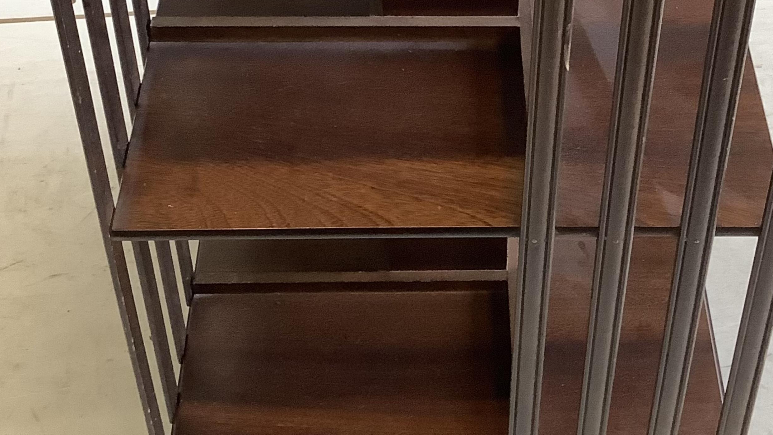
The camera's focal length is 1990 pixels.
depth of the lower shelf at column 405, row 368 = 1.55 meters.
